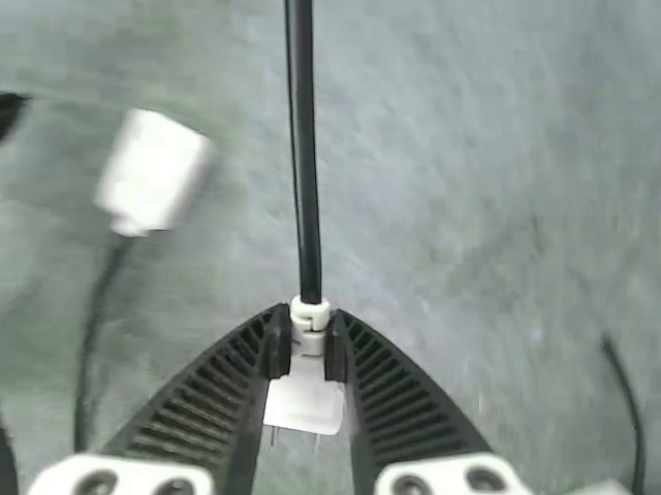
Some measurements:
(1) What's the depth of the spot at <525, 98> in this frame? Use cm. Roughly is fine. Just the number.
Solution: 22
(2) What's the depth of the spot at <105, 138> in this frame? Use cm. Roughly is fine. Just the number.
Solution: 22
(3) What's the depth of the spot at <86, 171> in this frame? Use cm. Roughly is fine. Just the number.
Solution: 23
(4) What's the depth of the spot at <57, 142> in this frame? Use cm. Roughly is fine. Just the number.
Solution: 22
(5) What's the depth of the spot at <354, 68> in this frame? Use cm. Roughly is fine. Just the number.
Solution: 22
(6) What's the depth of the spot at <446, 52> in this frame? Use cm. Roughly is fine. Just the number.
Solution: 22
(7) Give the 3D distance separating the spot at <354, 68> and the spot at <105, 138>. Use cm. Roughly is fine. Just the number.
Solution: 12
